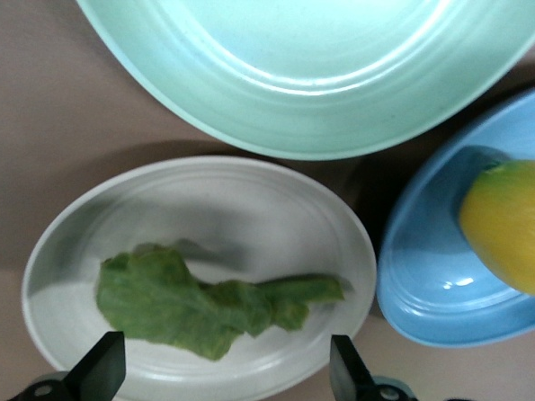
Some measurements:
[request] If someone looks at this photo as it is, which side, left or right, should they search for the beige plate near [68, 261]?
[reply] left
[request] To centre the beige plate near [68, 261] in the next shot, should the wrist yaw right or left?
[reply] left
